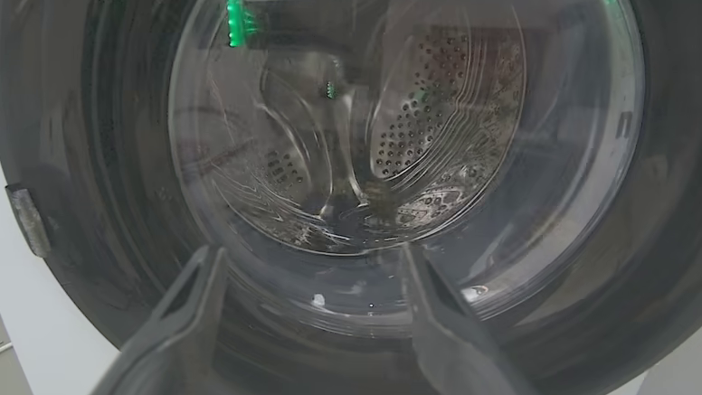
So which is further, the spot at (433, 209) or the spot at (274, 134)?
The spot at (433, 209).
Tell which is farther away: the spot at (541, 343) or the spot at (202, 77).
The spot at (541, 343).
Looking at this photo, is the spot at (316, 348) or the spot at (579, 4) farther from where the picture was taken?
The spot at (316, 348).
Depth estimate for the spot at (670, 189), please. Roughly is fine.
Approximately 33 cm.
